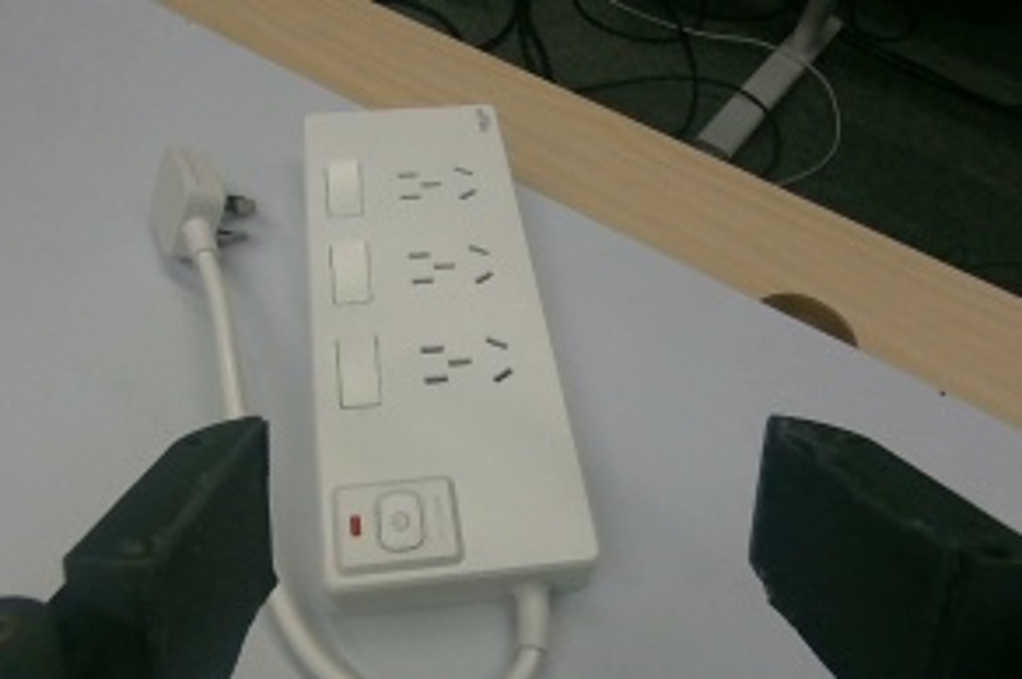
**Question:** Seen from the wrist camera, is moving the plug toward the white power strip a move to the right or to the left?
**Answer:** right

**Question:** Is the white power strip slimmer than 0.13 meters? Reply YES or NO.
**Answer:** YES

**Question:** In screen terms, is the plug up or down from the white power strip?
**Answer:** up

